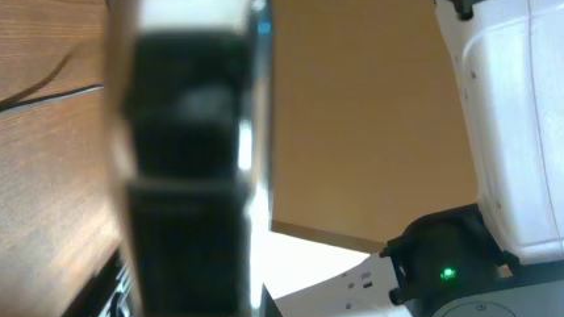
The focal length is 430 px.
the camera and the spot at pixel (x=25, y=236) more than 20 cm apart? yes
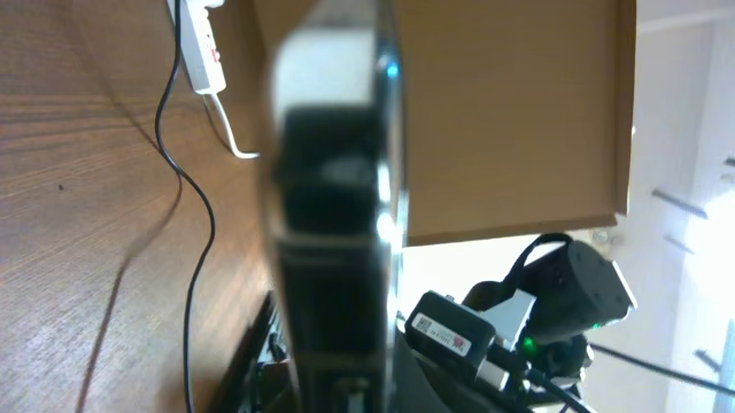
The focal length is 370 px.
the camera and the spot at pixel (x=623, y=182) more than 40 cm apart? yes
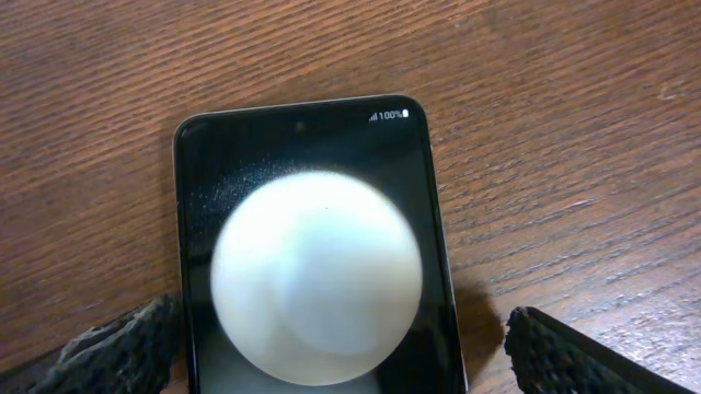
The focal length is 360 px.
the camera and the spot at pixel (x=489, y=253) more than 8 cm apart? yes
